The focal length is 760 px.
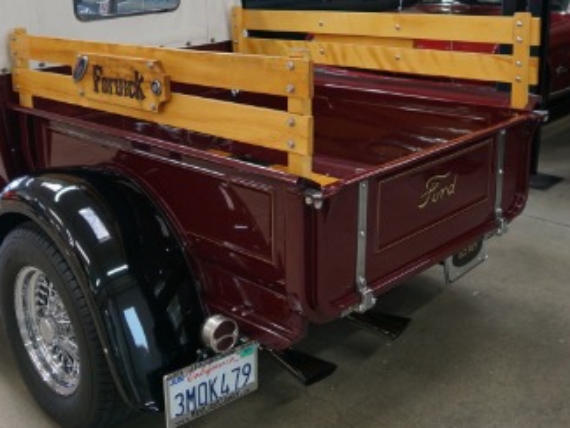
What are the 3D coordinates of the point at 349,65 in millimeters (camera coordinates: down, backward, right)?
(-704, -3672, 303)

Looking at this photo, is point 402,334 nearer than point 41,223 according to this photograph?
No

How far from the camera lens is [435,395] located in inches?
124

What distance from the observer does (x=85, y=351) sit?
2.52 metres

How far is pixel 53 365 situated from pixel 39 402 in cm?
15

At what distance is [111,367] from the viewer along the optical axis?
7.94 ft

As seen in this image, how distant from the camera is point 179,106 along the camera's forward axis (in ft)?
8.09

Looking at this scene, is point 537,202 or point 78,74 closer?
point 78,74

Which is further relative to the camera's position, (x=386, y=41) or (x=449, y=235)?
(x=386, y=41)

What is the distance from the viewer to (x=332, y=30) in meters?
3.73

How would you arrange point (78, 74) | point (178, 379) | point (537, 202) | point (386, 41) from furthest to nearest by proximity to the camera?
point (537, 202), point (386, 41), point (78, 74), point (178, 379)

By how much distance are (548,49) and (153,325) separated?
16.5 ft

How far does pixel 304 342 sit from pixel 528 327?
107 centimetres

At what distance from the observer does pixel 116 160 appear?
283 centimetres

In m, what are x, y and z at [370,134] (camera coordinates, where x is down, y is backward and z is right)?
(-0.36, -3.53, 0.38)

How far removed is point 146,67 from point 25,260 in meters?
0.85

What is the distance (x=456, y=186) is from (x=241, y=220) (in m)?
0.98

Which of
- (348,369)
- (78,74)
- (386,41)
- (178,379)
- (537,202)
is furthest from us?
(537,202)

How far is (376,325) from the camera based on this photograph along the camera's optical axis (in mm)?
3545

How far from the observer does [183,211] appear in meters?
2.64

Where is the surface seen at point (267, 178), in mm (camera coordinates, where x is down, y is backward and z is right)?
(-106, -2263, -53)

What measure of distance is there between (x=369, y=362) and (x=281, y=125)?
1536 mm

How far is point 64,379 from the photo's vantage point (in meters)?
2.85
